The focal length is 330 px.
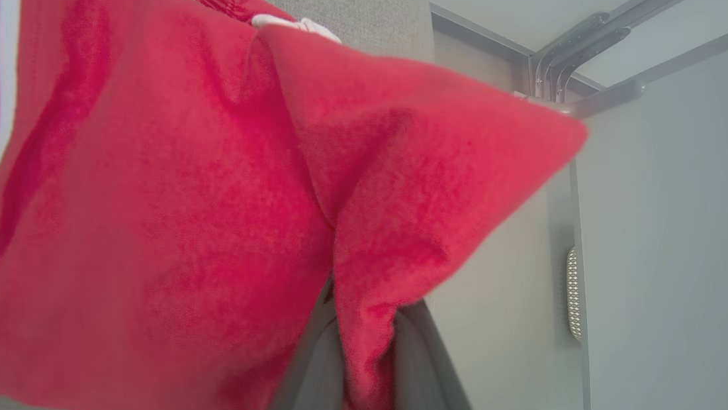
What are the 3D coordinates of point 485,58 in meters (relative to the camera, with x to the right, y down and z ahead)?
(0.220, -0.266, 0.580)

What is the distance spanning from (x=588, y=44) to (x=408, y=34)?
498 millimetres

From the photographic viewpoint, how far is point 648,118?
0.55 meters

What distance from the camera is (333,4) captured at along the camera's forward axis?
0.729 feet

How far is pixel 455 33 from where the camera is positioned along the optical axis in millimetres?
551

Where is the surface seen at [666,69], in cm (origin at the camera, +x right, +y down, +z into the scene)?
(52.4, -23.4, 53.5)

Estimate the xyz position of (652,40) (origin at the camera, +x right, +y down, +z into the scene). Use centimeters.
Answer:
(51.3, -29.3, 54.9)

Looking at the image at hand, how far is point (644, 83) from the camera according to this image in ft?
1.84

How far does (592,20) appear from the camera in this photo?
1.727 feet

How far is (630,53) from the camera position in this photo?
23.14 inches

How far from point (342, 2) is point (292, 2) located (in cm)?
3.8

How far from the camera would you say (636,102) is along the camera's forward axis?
57.8cm

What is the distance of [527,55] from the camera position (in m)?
0.62

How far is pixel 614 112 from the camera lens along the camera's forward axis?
612 mm
